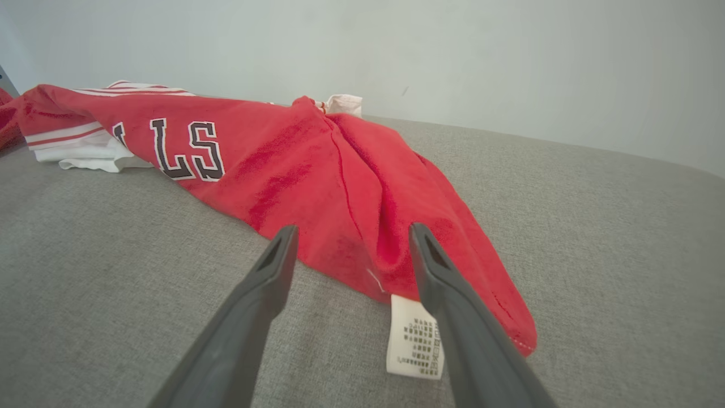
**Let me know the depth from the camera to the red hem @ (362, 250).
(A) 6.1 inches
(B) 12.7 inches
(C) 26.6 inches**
(A)

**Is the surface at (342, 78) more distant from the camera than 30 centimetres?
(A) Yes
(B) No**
(A)

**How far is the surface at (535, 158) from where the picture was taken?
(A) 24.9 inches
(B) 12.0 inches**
(B)

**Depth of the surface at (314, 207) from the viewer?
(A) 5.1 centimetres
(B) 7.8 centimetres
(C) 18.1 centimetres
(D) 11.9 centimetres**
(C)

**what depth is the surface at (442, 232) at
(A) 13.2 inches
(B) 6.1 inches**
(B)

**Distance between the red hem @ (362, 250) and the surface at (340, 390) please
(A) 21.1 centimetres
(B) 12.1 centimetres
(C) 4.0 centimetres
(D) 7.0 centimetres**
(D)

